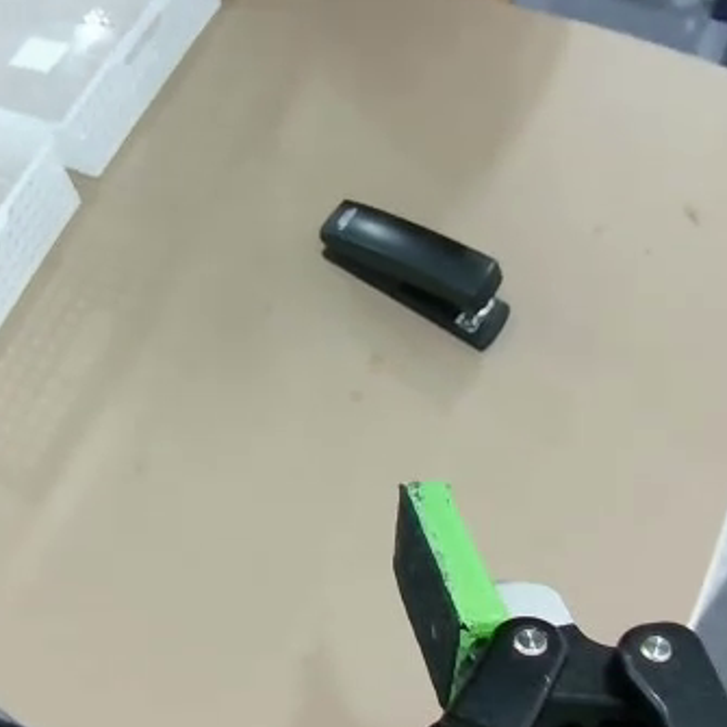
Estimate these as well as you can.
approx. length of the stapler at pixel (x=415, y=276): 118 millimeters
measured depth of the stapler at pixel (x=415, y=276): 428 millimeters
